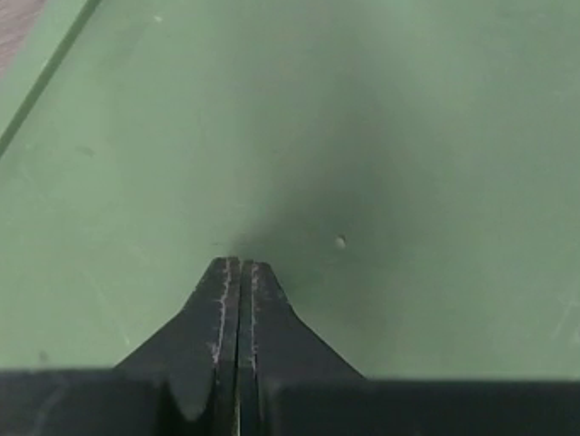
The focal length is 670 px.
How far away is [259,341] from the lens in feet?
0.310

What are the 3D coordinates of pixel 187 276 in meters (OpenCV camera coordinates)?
(-0.024, 0.014, 0.155)

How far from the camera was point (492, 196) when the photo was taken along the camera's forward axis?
147 mm

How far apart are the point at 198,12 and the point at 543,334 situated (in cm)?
10.5

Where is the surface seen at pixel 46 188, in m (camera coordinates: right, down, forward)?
(-0.060, -0.007, 0.161)

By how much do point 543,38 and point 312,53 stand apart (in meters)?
0.050

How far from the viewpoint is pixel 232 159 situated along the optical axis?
15.4 cm

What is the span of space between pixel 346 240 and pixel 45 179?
2.94 inches

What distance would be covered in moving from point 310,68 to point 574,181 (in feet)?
0.204

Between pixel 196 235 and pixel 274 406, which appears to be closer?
pixel 274 406

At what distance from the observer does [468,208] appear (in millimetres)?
148

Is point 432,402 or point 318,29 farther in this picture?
point 318,29

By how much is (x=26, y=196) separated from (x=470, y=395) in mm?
147

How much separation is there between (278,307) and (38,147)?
85 millimetres

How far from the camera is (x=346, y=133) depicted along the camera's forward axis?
0.494ft

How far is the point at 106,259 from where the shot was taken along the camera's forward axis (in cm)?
15.9

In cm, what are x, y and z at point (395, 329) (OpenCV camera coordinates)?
(2.3, 2.4, 14.9)

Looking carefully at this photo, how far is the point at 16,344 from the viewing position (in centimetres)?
16.3

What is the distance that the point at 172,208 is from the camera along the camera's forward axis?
15.6 cm

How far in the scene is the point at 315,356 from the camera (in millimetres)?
90
